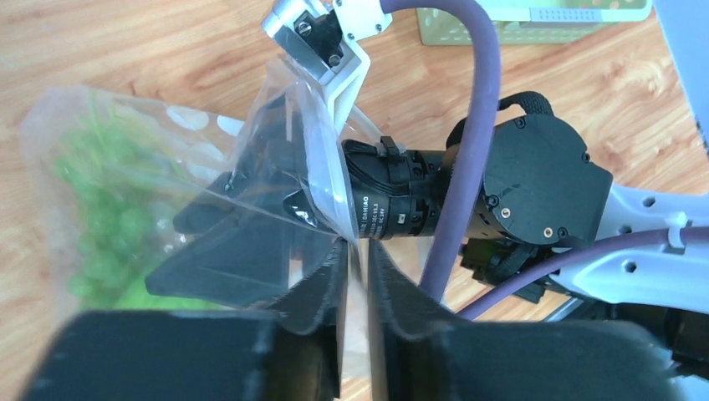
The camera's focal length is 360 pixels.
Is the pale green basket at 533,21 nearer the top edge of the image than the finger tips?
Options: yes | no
yes
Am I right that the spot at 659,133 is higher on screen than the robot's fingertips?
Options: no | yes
yes
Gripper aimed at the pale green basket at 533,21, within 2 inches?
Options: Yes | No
No
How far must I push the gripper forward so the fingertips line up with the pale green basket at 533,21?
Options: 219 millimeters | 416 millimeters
219 millimeters
